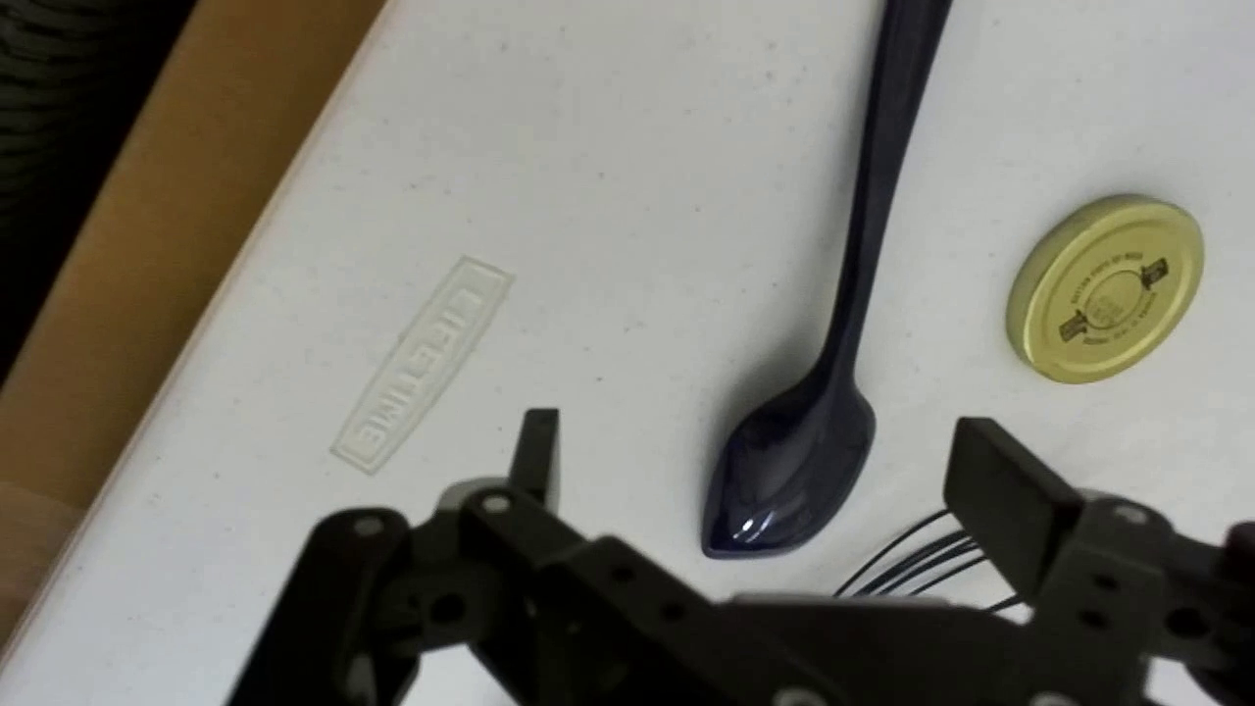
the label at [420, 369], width Approximately 18 mm.
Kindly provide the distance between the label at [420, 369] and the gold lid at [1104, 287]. About 224 mm apart.
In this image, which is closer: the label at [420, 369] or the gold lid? The label is nearer the lens.
